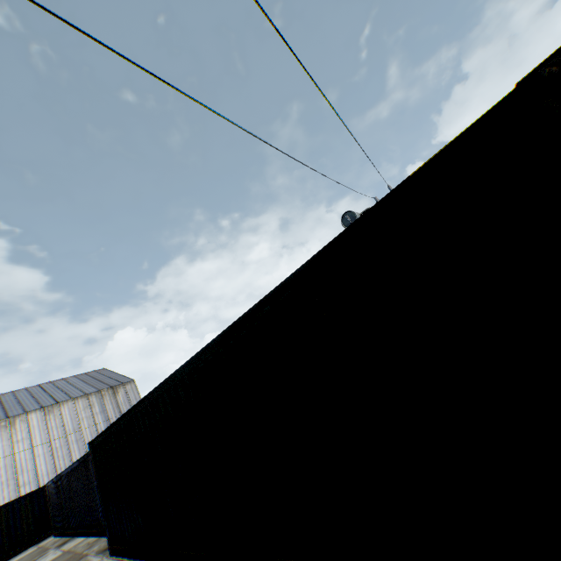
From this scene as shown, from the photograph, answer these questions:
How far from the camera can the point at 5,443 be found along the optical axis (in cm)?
2888

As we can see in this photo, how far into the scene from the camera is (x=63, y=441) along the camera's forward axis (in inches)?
1234

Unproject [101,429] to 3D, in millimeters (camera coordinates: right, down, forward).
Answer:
(-21648, 18049, 33875)

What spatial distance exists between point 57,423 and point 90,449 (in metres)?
32.9

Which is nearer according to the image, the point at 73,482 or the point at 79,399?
the point at 73,482

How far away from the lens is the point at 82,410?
34.3 metres

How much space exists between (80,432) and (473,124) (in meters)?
43.6

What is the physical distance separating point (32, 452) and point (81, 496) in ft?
83.4

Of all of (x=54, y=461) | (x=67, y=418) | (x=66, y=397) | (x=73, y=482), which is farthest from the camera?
(x=66, y=397)

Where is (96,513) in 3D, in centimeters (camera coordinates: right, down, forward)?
(-723, 916, 1104)

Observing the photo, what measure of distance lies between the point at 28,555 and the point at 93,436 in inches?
813

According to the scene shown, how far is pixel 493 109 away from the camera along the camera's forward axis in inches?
74.3

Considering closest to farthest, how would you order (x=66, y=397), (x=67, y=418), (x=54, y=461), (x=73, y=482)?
(x=73, y=482) → (x=54, y=461) → (x=67, y=418) → (x=66, y=397)

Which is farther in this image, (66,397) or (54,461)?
(66,397)

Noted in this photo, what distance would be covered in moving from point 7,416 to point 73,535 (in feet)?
84.7

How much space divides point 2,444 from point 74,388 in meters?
10.0

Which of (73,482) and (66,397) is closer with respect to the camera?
(73,482)

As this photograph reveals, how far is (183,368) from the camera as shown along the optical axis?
4738 mm

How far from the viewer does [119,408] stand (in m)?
36.6

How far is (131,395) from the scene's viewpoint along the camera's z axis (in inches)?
1513

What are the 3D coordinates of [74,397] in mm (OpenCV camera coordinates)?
(-25580, 14562, 34906)

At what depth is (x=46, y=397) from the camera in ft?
118

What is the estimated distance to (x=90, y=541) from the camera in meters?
10.7
